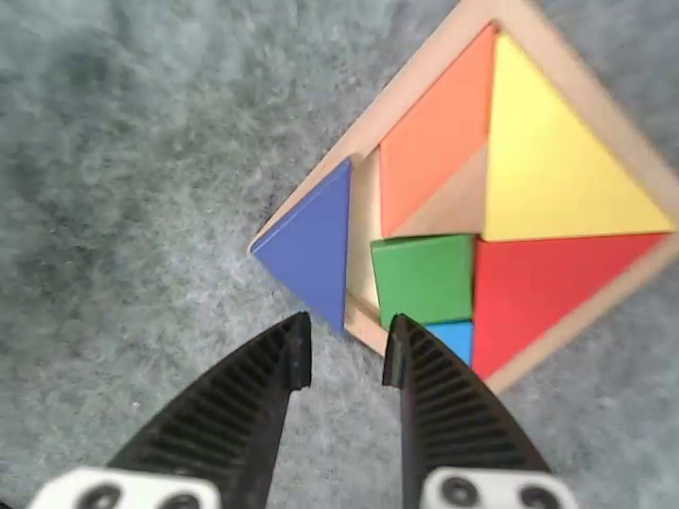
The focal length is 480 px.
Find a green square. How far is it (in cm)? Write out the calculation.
Pixel: (422, 273)
Endpoints: (377, 284), (471, 275)
Span in the image = sqrt((471 - 377)^2 + (284 - 275)^2) = 94 px
Real span: about 3.5 cm
Depth = focal length * real span / span in the image = 480 * 3.5 / 94 = 17.9 cm
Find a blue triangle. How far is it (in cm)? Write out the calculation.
Pixel: (302, 249)
Endpoints: (257, 241), (347, 245)
Span in the image = sqrt((347 - 257)^2 + (245 - 241)^2) = 90 px
Real span: about 3.4 cm
Depth = focal length * real span / span in the image = 480 * 3.4 / 90 = 18.1 cm
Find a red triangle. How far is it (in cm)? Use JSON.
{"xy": [532, 281], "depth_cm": 18.2}
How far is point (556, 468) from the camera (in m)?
0.229
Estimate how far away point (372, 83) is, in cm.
16.2
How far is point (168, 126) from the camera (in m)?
0.169
